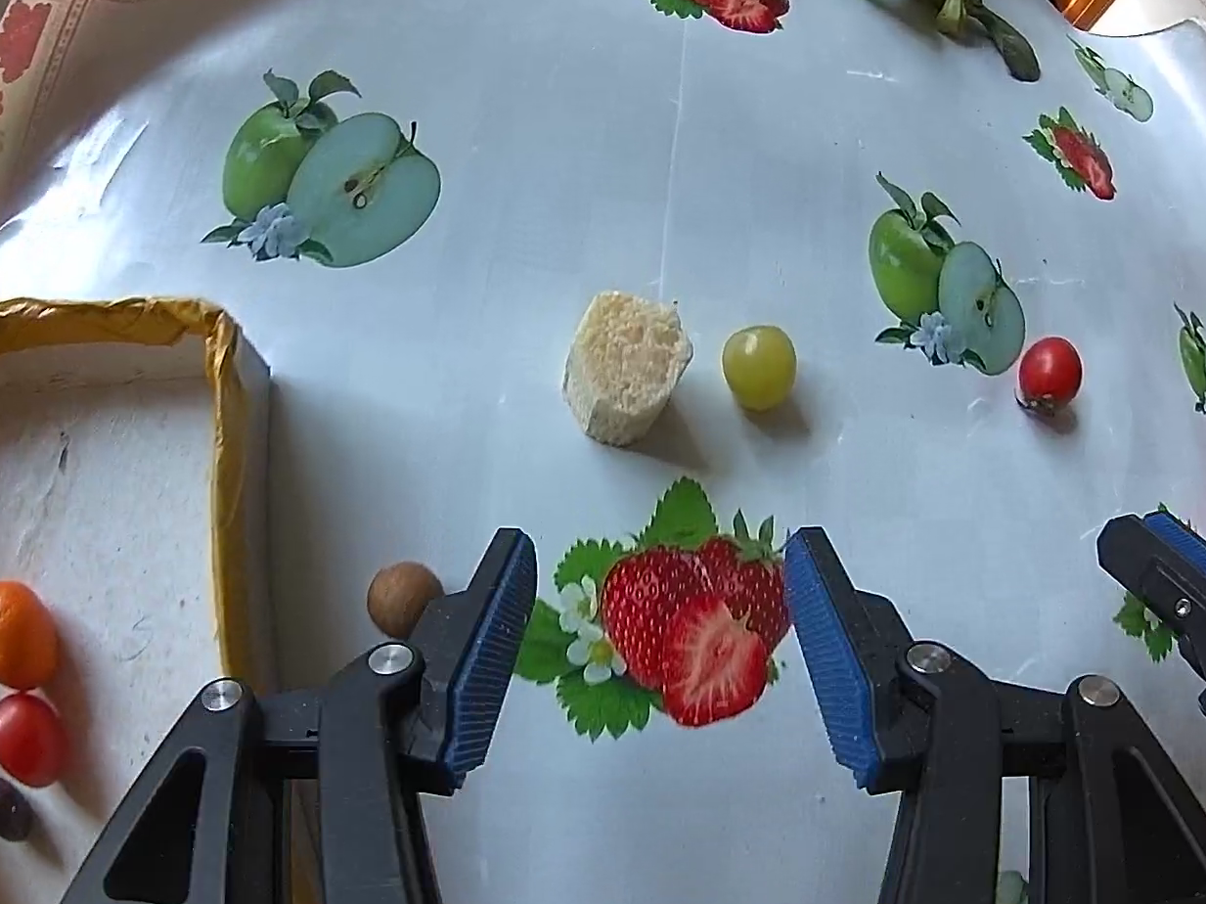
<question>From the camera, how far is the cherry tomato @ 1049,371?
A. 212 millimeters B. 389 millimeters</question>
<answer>A.</answer>
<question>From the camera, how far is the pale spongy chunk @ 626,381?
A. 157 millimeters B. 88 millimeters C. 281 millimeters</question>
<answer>A.</answer>
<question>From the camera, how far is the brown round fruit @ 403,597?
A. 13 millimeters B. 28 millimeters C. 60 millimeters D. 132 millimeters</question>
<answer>D.</answer>
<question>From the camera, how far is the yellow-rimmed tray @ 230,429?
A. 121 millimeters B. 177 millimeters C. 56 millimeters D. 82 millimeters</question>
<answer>A.</answer>
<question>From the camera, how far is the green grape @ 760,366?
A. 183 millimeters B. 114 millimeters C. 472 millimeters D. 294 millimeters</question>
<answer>A.</answer>
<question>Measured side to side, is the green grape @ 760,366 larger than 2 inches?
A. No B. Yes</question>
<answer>A.</answer>
